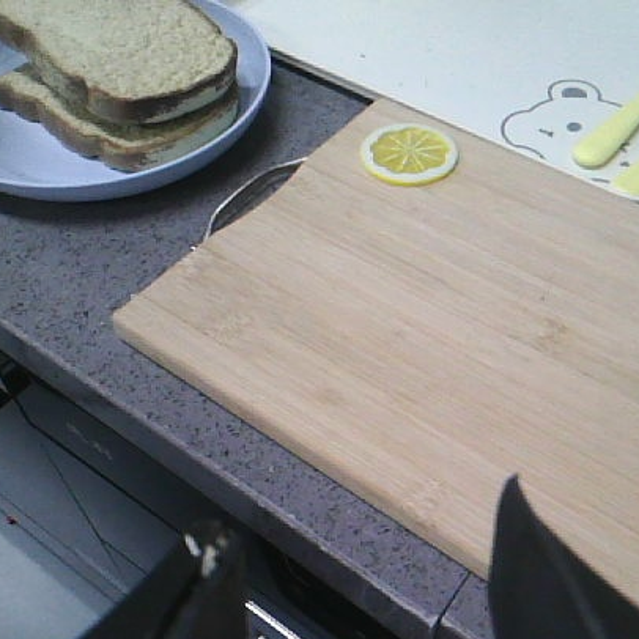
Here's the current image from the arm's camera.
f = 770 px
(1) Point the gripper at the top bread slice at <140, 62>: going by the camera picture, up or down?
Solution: up
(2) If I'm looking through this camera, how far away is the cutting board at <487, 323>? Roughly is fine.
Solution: 39 cm
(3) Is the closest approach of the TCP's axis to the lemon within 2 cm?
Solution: no
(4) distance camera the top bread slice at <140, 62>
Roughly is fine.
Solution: 46 cm
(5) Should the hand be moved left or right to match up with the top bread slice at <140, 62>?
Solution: left
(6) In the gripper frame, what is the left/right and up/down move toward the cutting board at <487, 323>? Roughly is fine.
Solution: right 6 cm, then down 5 cm
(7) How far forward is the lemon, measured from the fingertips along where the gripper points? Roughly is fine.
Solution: 38 cm
